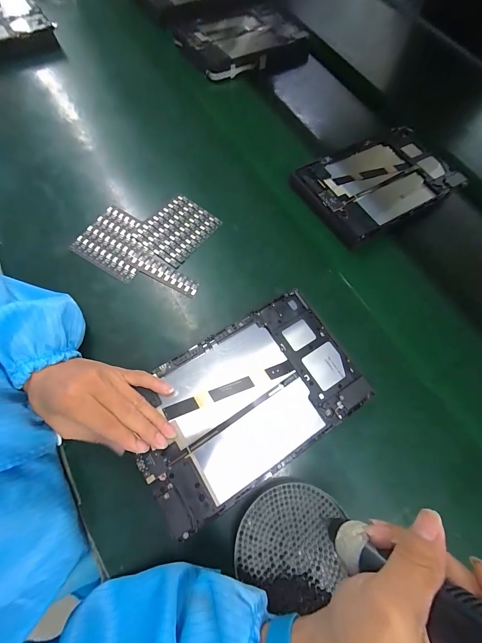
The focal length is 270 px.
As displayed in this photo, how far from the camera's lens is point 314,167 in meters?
0.418

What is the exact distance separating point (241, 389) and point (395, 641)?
194 millimetres

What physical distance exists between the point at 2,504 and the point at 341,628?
0.733 ft

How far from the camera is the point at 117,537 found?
0.855 ft

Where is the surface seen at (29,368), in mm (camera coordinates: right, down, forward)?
(-197, 43, 254)

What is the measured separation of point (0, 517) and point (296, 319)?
29.4cm

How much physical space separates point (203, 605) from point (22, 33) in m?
0.863

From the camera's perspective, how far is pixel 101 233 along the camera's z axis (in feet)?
1.213

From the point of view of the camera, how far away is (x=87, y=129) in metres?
0.838

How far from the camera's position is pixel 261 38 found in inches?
22.02

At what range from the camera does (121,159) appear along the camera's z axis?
34.79 inches

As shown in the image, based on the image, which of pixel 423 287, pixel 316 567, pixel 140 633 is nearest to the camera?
pixel 140 633

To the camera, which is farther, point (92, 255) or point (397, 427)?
point (92, 255)

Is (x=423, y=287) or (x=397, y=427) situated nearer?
(x=397, y=427)

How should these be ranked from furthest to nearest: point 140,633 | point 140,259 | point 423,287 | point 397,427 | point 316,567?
point 423,287
point 140,259
point 397,427
point 316,567
point 140,633

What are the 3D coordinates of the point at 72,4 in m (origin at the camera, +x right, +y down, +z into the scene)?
(-0.360, -0.679, 0.586)

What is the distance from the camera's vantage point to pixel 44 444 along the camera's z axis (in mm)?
255

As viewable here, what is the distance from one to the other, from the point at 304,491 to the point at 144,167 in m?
0.957

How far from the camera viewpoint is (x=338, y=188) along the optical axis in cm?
40.4

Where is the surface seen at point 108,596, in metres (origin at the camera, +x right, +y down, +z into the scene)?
(-0.113, 0.235, 0.234)

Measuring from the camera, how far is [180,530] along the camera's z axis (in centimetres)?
24.0

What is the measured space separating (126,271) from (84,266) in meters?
0.055

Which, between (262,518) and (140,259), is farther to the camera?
(140,259)
